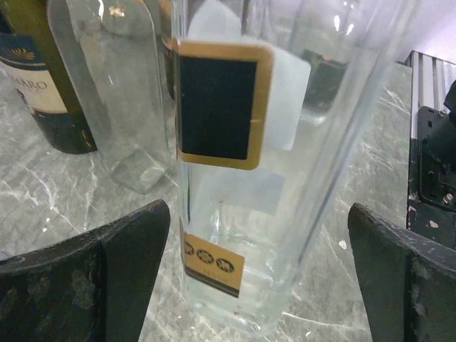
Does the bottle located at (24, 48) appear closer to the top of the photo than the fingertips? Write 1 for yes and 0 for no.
1
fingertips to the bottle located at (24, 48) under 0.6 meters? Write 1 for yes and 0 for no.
1
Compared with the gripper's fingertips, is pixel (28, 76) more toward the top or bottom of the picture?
top
